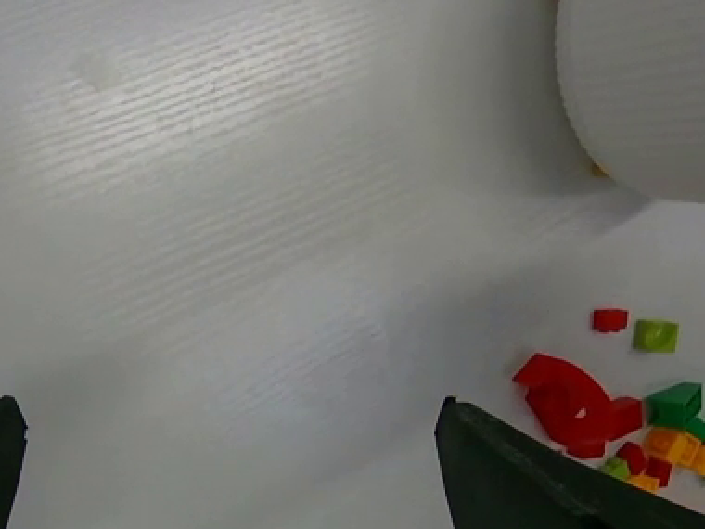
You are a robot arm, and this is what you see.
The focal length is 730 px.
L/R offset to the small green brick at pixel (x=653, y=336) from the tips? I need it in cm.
21.5 centimeters to the right

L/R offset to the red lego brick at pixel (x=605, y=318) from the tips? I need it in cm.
18.3 centimeters to the right

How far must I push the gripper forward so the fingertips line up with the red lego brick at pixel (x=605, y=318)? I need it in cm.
approx. 15.6 centimeters

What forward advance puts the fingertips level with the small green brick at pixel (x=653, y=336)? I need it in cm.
approx. 15.6 centimeters

